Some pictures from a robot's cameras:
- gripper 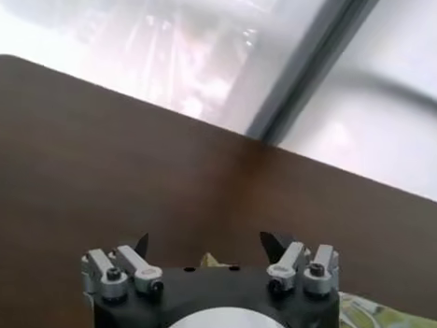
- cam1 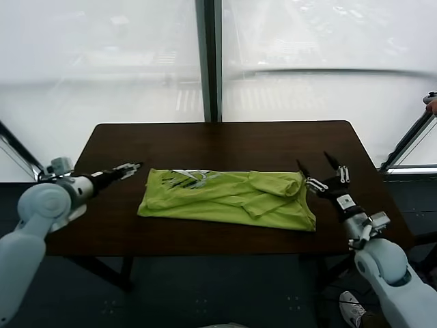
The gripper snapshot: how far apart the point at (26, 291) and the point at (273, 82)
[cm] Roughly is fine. Close to 61 cm.
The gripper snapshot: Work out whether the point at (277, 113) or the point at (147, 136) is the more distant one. It would be the point at (277, 113).
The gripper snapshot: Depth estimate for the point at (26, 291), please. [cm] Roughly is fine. I'd estimate 25 cm.
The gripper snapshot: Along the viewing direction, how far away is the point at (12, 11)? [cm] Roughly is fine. About 55 cm from the camera.
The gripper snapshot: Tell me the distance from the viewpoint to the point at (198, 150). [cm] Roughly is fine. I'd estimate 49 cm.
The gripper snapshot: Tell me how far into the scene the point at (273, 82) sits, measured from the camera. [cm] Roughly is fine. Roughly 70 cm.
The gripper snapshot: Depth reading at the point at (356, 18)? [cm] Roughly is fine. About 62 cm.
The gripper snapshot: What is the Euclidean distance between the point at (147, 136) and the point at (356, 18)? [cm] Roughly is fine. Straight line: 48 cm.
